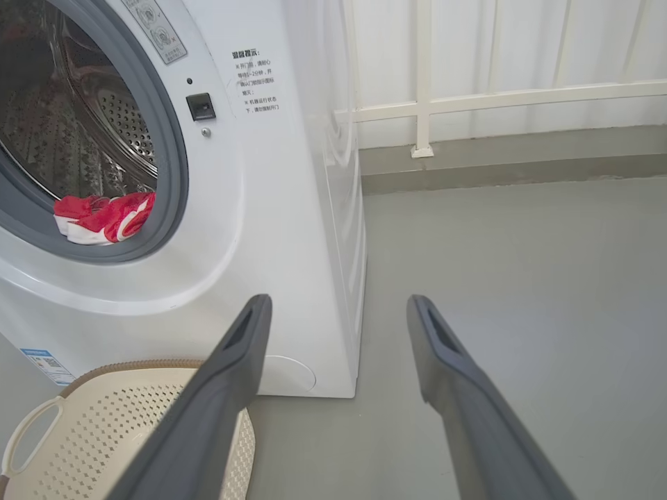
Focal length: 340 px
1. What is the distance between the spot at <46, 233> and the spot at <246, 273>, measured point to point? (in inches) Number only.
10.5
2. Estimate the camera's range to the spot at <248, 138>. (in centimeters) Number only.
27.2
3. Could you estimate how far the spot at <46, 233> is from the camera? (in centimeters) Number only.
40.1
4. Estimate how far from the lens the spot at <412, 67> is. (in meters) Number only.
0.813
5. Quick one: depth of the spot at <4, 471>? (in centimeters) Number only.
35.4
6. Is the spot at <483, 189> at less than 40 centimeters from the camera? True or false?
False.
